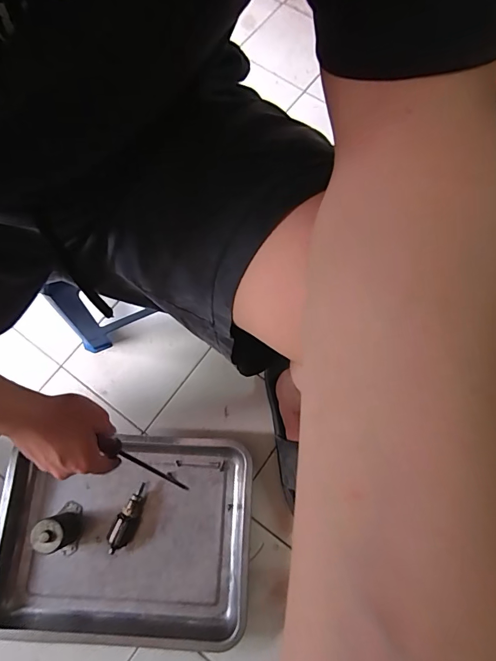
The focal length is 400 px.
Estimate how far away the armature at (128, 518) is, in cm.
64.5
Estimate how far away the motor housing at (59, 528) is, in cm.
61.5
